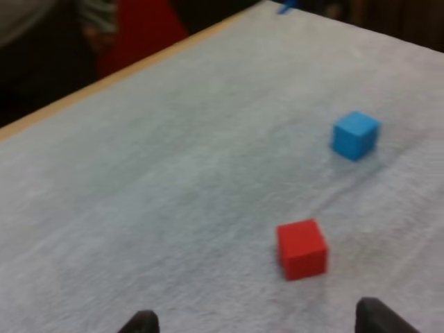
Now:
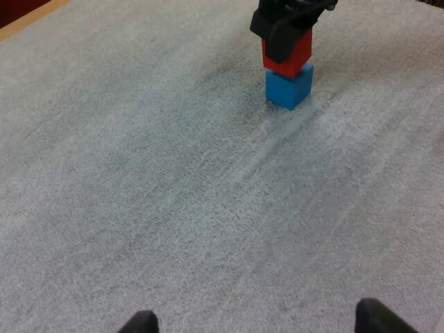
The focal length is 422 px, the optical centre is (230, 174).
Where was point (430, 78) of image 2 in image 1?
out of view
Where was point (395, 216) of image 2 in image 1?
out of view
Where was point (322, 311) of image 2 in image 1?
out of view
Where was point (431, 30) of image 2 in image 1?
out of view
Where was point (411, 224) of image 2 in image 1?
out of view
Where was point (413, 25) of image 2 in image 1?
out of view
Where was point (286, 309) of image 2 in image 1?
out of view
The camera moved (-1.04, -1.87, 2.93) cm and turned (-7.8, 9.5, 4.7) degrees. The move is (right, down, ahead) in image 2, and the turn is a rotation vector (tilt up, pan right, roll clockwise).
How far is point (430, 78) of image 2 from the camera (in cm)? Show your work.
Same point in image 1: out of view, so can't triangulate
Depth ≈ 48.6 cm
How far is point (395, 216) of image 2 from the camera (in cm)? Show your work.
Same point in image 1: out of view, so can't triangulate
Depth ≈ 38.4 cm
